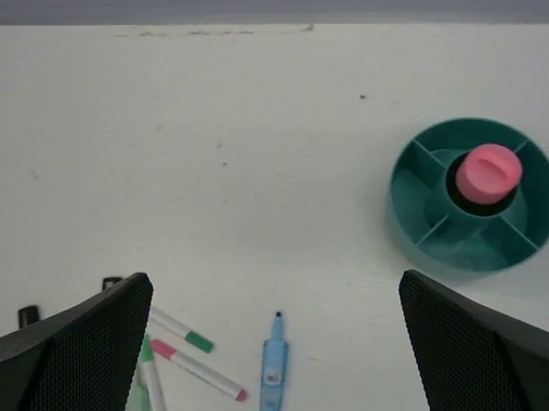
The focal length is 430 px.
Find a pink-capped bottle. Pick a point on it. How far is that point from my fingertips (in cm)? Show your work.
Where the fingertips would meet: at (275, 268), depth ≈ 14.9 cm
Pink-capped bottle: at (487, 172), depth ≈ 32.6 cm
Forward = object depth - fingertip depth = 32.6 - 14.9 = 17.7 cm
Right of the fingertips ≈ 16.2 cm
Down from the fingertips ≈ -5.2 cm
Total distance = sqrt(forward^2 + right^2 + down^2) = sqrt(17.7^2 + 16.2^2 + (-5.2)^2) = 24.6 cm
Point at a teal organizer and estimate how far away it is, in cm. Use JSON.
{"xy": [414, 224], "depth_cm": 42.1}
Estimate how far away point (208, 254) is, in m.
0.504
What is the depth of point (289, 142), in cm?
52.5
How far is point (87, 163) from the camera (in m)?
0.561
